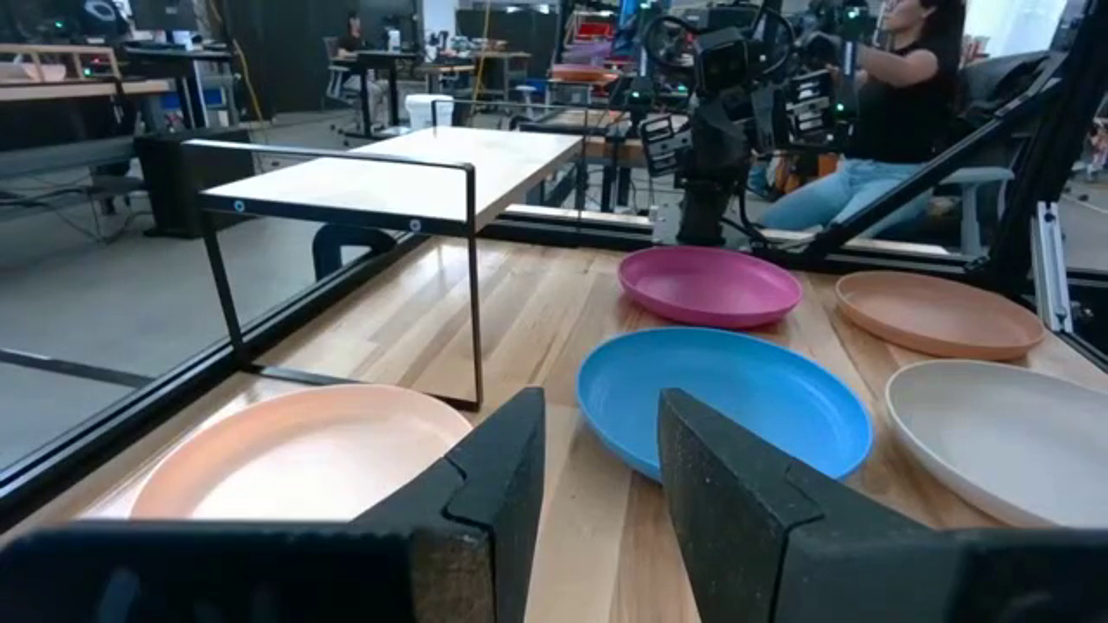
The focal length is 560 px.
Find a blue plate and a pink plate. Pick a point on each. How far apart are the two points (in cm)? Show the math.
Blue plate: pixel (755, 381), depth: about 44.4 cm
Pink plate: pixel (702, 286), depth: about 64.6 cm
Gap across the image: about 8.7 cm
Depth gap = 64.6 - 44.4 = 20.2 cm
Straight-line distance = sqrt(gap across the image^2 + depth gap^2) = sqrt(8.7^2 + 20.2^2) = 22.0 cm
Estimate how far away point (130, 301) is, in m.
2.54
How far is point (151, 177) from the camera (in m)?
3.20
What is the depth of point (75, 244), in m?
3.11
